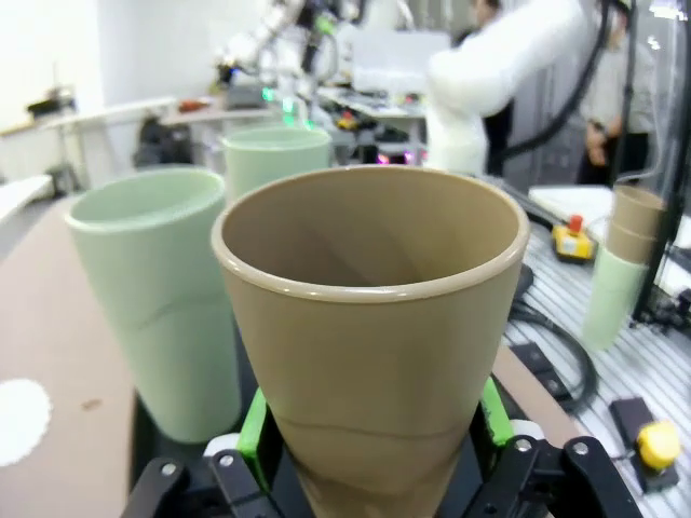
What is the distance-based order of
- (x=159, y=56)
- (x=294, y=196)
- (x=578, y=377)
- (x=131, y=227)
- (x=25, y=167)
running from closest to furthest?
(x=294, y=196) → (x=131, y=227) → (x=578, y=377) → (x=25, y=167) → (x=159, y=56)

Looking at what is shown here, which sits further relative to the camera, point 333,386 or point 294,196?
point 294,196

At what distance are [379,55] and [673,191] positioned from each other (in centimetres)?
193.2

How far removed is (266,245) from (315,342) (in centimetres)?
5.2

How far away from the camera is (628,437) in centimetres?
36.4

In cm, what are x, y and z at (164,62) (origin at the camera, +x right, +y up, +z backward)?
(-208.7, 236.2, -382.4)

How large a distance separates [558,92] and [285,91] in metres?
2.563

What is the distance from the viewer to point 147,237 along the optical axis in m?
0.148

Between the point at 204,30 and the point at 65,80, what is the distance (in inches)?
67.03

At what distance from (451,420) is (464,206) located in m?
0.062

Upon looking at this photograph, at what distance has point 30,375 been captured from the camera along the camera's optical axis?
263 millimetres

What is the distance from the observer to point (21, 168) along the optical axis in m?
2.663

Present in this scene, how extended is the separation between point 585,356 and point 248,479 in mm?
577

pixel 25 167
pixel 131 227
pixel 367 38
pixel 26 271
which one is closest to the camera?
pixel 131 227

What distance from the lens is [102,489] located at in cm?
19.0

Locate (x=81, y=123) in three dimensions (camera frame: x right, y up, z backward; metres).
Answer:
(-2.235, 1.207, -2.673)

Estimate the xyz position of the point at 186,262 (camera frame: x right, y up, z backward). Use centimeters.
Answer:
(-7.1, 0.1, -16.8)

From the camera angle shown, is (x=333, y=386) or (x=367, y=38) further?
(x=367, y=38)

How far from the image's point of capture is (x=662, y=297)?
558 mm

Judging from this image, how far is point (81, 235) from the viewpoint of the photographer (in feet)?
0.471

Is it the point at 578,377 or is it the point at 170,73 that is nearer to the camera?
the point at 578,377

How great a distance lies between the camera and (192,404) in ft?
0.701

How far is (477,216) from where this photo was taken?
0.366 feet
